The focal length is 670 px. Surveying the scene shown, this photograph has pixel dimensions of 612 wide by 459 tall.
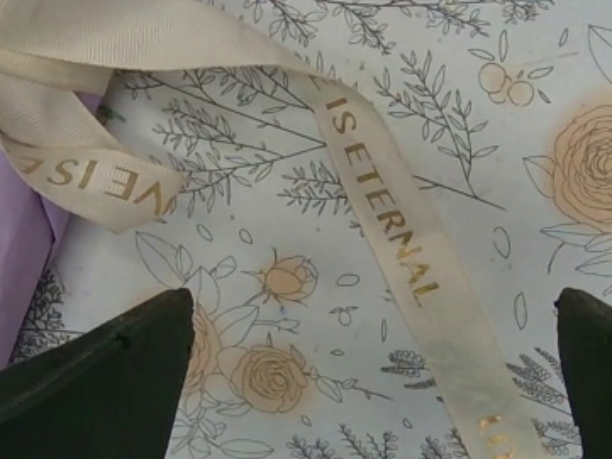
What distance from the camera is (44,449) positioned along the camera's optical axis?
3.55 inches

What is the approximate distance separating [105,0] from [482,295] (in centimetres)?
14.8

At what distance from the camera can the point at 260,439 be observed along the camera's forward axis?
254 mm

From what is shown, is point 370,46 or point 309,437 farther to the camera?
point 309,437

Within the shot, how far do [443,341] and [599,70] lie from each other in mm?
104

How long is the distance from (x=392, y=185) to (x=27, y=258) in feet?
0.39

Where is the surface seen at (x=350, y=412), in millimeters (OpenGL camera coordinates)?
(16, -67, -243)

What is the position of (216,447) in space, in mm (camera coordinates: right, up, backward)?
(-34, -83, -260)

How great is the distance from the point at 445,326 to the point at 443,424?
0.04 meters

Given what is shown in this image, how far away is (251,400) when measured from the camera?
0.25 metres

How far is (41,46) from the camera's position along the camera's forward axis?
19.2cm

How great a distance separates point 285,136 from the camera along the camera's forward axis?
0.23 meters

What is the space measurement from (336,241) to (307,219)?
0.041ft

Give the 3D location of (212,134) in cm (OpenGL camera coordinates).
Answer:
(-3.2, 3.3, -23.6)

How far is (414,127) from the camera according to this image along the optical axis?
0.715 feet

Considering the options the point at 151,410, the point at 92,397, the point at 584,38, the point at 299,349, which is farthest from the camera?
the point at 299,349

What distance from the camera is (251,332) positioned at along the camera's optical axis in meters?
0.25

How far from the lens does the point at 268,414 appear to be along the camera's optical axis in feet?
0.82

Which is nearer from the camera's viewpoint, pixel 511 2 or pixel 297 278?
pixel 511 2

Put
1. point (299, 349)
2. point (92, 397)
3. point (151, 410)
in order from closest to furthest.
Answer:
1. point (92, 397)
2. point (151, 410)
3. point (299, 349)

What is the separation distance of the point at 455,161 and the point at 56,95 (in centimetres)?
12.4

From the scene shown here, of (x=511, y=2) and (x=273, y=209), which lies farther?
(x=273, y=209)

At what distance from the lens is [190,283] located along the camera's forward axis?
249mm
